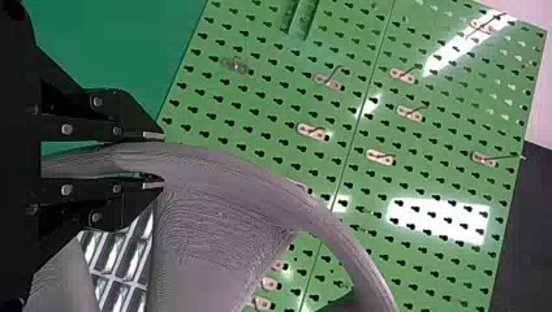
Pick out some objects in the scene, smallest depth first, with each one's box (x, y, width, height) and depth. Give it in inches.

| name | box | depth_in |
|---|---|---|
| metal pegboard hook | [220, 56, 30, 18] | 28.6 |
| metal pegboard hook | [297, 124, 32, 18] | 29.0 |
| metal pegboard hook | [366, 150, 30, 16] | 29.5 |
| metal pegboard hook | [314, 65, 31, 26] | 29.8 |
| green pegboard | [160, 0, 385, 312] | 30.2 |
| metal pegboard hook | [389, 64, 34, 20] | 31.0 |
| metal pegboard hook | [466, 13, 40, 27] | 33.2 |

